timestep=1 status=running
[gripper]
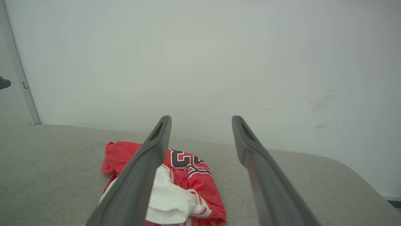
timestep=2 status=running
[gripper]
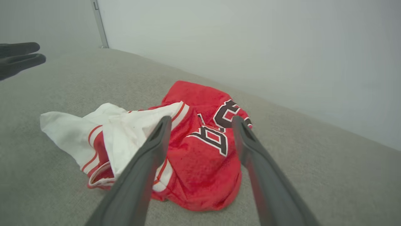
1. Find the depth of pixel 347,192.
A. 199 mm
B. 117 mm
A
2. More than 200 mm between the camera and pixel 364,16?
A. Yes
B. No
A
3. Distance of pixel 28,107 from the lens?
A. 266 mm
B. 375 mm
A
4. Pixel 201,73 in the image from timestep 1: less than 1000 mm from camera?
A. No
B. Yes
B
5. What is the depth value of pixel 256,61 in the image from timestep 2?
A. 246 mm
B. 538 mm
B
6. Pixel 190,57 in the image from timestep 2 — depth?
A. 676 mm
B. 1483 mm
A
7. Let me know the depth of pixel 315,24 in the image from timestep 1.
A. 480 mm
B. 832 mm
A
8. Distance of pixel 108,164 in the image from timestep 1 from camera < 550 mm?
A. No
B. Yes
B
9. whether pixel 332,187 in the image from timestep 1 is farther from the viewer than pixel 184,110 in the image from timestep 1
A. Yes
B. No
B
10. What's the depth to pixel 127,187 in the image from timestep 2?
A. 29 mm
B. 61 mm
B
